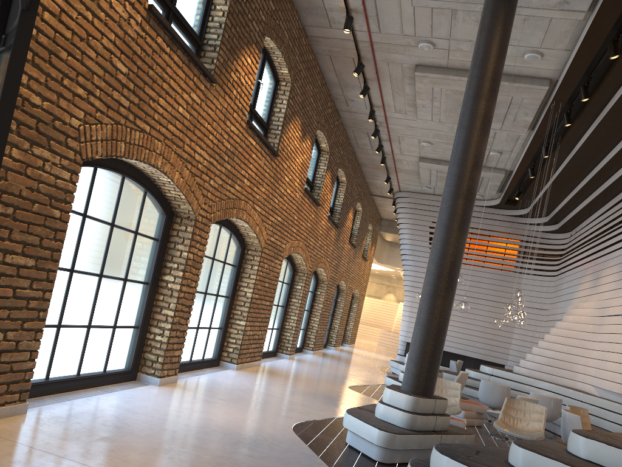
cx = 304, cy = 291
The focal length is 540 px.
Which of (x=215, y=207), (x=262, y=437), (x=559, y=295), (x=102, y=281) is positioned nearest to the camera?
(x=262, y=437)

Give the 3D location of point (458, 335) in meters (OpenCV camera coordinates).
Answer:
(5.25, 1.49, 18.23)

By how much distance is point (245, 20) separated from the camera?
23.4 ft

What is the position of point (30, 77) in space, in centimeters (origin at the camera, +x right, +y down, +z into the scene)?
(-201, -157, 393)

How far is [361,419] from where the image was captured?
227 inches

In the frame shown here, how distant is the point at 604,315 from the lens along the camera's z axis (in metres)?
11.0

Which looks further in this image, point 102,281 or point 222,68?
point 222,68

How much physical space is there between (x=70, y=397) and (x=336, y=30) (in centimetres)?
733

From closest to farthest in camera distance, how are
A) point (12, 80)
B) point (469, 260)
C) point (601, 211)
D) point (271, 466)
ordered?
point (12, 80), point (271, 466), point (601, 211), point (469, 260)

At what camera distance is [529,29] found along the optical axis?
26.2ft

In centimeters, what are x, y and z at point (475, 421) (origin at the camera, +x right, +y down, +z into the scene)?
(296, 225, 928)

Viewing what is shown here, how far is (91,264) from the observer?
564cm

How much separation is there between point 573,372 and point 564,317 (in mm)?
1790

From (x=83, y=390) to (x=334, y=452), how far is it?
111 inches

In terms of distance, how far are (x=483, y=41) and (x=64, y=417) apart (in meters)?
5.92

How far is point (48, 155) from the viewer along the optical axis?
167 inches

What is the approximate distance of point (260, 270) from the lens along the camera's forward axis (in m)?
9.87

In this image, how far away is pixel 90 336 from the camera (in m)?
5.88

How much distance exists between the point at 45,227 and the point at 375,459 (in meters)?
3.82

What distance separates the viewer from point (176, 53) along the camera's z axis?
5694 mm

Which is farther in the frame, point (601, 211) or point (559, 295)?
point (559, 295)

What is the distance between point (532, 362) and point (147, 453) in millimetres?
11128
